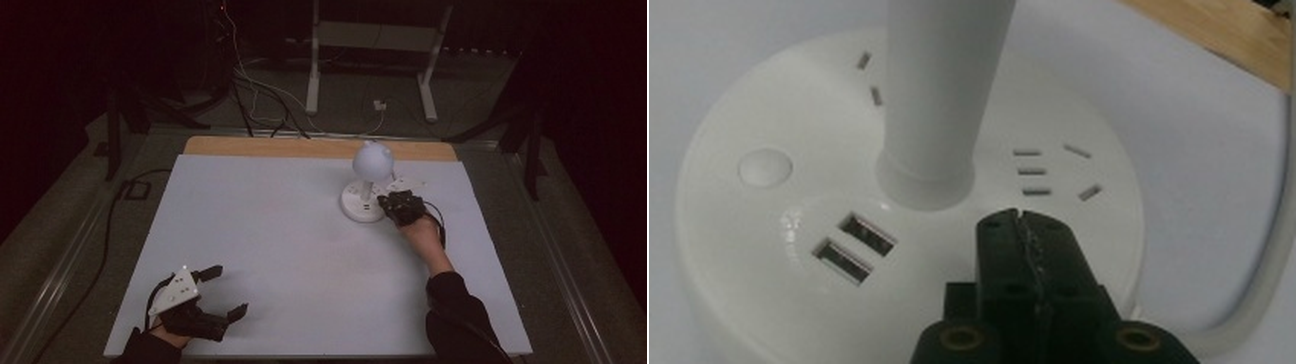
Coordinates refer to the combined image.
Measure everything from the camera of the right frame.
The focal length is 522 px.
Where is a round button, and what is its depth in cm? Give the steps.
Position in the image: (762, 163)
Edges: (738, 168), (791, 168)
Span in pixels = 791 - 738 = 53 px
Actual span ≈ 1.2 cm
Distance from the camera = focal length · actual span / span in pixels = 522 · 1.2 / 53 = 11.8 cm
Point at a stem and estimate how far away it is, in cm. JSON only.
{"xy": [950, 66], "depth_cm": 8.2}
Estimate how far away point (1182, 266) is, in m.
0.164
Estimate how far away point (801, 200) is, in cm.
12.0
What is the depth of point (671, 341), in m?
0.127
